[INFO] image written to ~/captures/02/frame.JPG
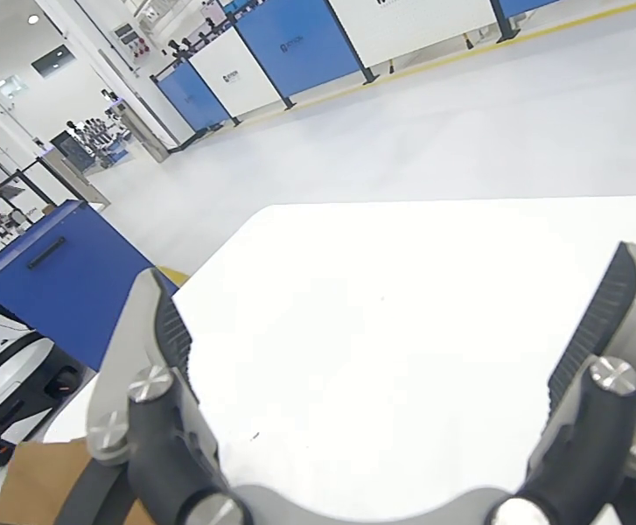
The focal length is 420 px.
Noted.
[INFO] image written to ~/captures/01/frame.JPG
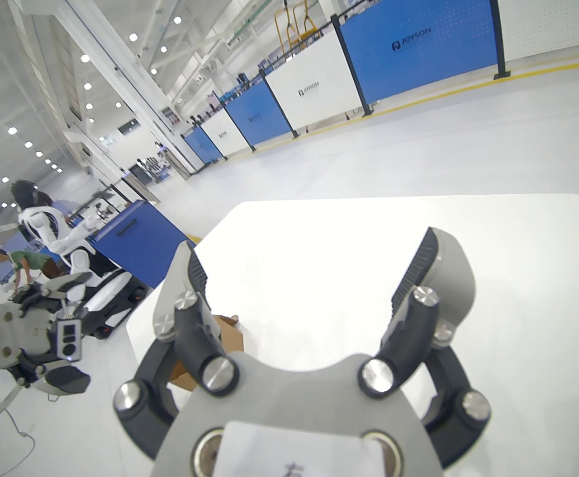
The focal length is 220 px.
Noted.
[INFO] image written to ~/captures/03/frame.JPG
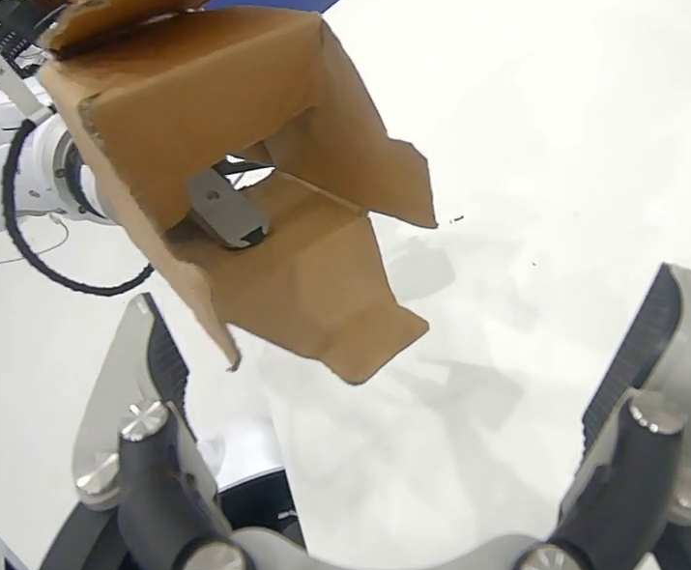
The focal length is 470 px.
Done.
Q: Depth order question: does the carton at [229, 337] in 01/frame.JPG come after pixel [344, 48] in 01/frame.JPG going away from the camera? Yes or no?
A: No
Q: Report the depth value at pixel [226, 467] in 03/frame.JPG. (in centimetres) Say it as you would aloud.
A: Seventy-four centimetres
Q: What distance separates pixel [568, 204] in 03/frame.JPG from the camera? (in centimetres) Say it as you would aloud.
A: Thirty-two centimetres
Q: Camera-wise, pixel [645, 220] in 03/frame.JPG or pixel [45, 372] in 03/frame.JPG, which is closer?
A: Pixel [645, 220] in 03/frame.JPG
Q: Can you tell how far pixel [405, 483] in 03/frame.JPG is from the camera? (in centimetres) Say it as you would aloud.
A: Twenty-nine centimetres
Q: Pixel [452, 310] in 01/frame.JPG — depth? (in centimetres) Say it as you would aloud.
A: Seven centimetres
